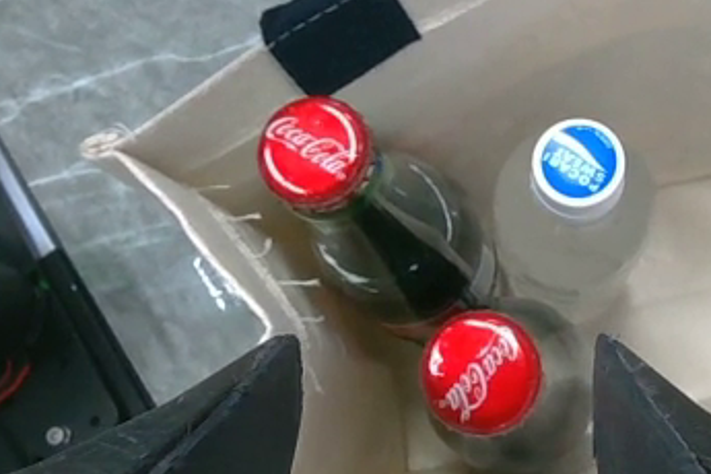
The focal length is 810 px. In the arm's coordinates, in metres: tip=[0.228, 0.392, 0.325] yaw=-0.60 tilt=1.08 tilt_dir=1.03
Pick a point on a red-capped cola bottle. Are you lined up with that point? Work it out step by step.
Red-capped cola bottle: pixel (402, 248)
Where the gripper would land if it went straight down: (461, 365)
Error right in the image ≈ -0.028 m
Error up in the image ≈ 0.040 m
Image right, in the arm's axes = (cos(yaw), sin(yaw)) = (cos(-0.60), sin(-0.60)) = (0.825, -0.565)
Image up, in the arm's axes = (-sin(yaw), cos(yaw)) = (0.565, 0.825)
Move = error right * image right + error up * image up = -0.028 * (0.825, -0.565) + 0.040 * (0.565, 0.825) = (-0.001, 0.049) m
Goal = tip + move = (0.228, 0.392) + (-0.001, 0.049) = (0.227, 0.441) m
Distance to move = sqrt((-0.001)^2 + 0.049^2) = 0.049 m
Lined up (within 0.02 m)? 0.049 >= 0.02, so no
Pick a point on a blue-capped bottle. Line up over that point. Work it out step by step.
Blue-capped bottle: pixel (571, 202)
Where the gripper would land if it went straight down: (461, 365)
Error right in the image ≈ 0.024 m
Error up in the image ≈ 0.057 m
Image right, in the arm's axes = (cos(yaw), sin(yaw)) = (cos(-0.60), sin(-0.60)) = (0.825, -0.565)
Image up, in the arm's axes = (-sin(yaw), cos(yaw)) = (0.565, 0.825)
Move = error right * image right + error up * image up = 0.024 * (0.825, -0.565) + 0.057 * (0.565, 0.825) = (0.052, 0.033) m
Goal = tip + move = (0.228, 0.392) + (0.052, 0.033) = (0.280, 0.425) m
Distance to move = sqrt(0.052^2 + 0.033^2) = 0.062 m
Already lined up (within 0.02 m)? 0.062 >= 0.02, so no
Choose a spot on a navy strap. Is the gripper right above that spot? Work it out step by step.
Navy strap: pixel (347, 23)
Where the gripper would land if it went straight down: (461, 365)
Error right in the image ≈ -0.037 m
Error up in the image ≈ 0.098 m
Image right, in the arm's axes = (cos(yaw), sin(yaw)) = (cos(-0.60), sin(-0.60)) = (0.825, -0.565)
Image up, in the arm's axes = (-sin(yaw), cos(yaw)) = (0.565, 0.825)
Move = error right * image right + error up * image up = -0.037 * (0.825, -0.565) + 0.098 * (0.565, 0.825) = (0.025, 0.102) m
Goal = tip + move = (0.228, 0.392) + (0.025, 0.102) = (0.253, 0.494) m
Distance to move = sqrt(0.025^2 + 0.102^2) = 0.105 m
Lined up (within 0.02 m)? 0.105 >= 0.02, so no
